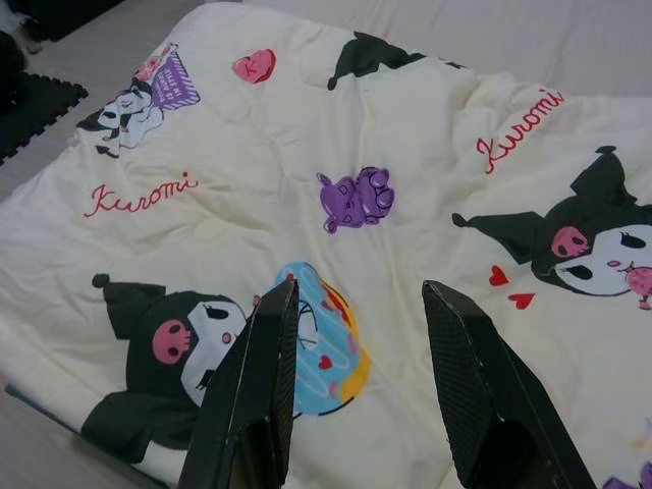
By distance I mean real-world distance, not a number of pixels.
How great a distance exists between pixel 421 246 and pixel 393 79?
0.880 ft

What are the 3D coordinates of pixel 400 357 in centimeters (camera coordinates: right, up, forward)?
(7.2, -10.8, 40.4)

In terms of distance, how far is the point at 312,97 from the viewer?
60.4 centimetres

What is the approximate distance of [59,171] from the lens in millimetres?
553

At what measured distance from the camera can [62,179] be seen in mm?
544

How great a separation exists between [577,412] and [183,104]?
1.950 ft

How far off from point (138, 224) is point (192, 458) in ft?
1.57

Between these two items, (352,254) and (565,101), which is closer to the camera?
(352,254)

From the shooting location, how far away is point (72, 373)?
1.329 feet

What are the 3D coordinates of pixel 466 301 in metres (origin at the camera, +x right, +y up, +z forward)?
(0.033, -0.013, 0.099)

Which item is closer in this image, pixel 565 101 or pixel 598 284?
pixel 598 284

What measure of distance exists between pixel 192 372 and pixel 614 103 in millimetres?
625

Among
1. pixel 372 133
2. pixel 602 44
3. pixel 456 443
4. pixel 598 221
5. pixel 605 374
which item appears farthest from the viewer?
pixel 602 44

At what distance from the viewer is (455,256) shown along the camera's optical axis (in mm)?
457

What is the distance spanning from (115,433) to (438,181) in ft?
1.41

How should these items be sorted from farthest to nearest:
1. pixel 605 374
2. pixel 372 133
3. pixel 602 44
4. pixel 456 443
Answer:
pixel 602 44 > pixel 372 133 > pixel 605 374 > pixel 456 443

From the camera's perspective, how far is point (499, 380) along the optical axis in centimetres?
7.6

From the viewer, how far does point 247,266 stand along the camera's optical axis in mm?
458

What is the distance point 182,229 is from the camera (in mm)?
489

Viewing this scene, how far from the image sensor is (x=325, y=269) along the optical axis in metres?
0.45

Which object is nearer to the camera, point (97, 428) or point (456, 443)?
point (456, 443)

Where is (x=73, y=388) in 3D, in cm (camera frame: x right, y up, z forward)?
(-23.6, -13.5, 39.9)

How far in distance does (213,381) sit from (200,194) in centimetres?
46.9
